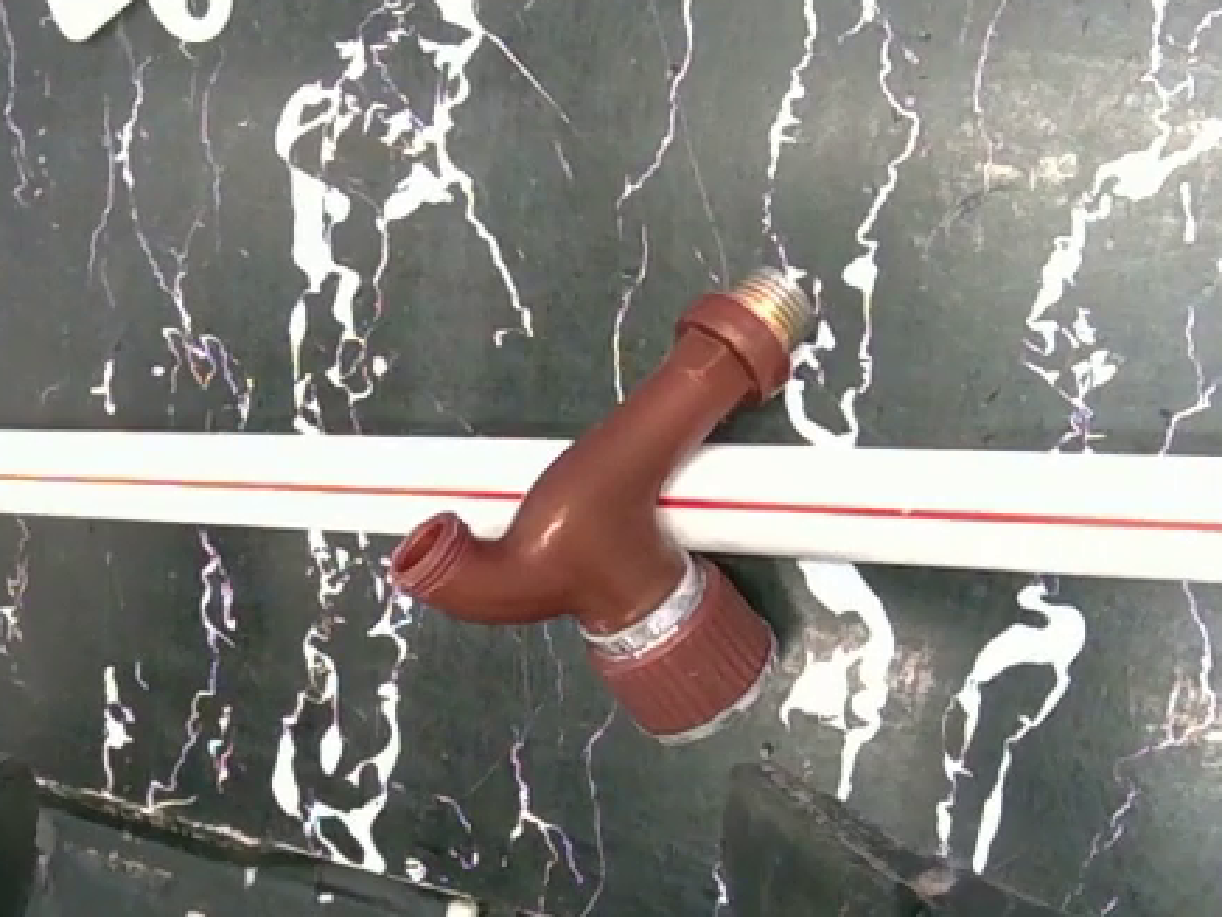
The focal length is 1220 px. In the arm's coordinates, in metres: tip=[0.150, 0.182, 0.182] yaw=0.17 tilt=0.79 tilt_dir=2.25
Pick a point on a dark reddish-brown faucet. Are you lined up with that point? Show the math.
Dark reddish-brown faucet: pixel (587, 562)
Spot straight below the gripper: (655, 616)
Offset right in the picture ≈ -0.013 m
Offset up in the picture ≈ 0.012 m
Picture right, in the arm's axes = (cos(yaw), sin(yaw)) = (cos(0.17), sin(0.17)) = (0.986, 0.169)
Picture up, in the arm's axes = (-sin(yaw), cos(yaw)) = (-0.169, 0.986)
Move = offset right × picture right + offset up × picture up = -0.013 × (0.986, 0.169) + 0.012 × (-0.169, 0.986) = (-0.015, 0.010) m
New position = tip + move = (0.150, 0.182) + (-0.015, 0.010) = (0.135, 0.192) m
Distance to move = √((-0.015)² + 0.010²) = 0.018 m
Lined up (within 0.02 m)? 0.018 < 0.02, so yes
